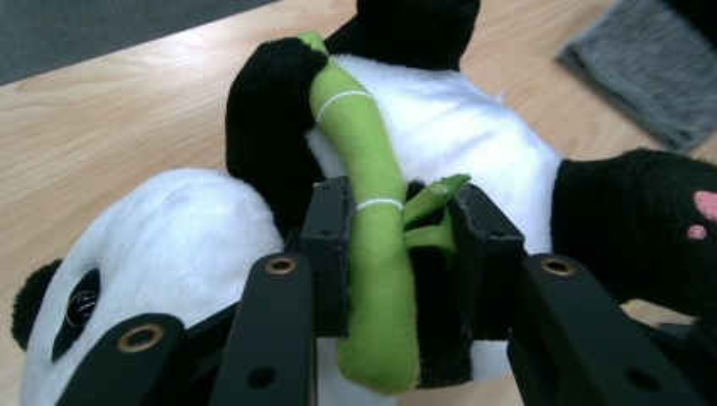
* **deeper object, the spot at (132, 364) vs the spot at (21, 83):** The spot at (21, 83).
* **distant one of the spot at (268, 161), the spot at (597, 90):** The spot at (597, 90).
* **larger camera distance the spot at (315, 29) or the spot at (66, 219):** The spot at (315, 29).
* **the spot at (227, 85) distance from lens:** 272 millimetres.
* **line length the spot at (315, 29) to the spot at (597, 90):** 269 millimetres.
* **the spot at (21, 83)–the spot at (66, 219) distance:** 109 millimetres.
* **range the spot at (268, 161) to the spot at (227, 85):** 155 millimetres.
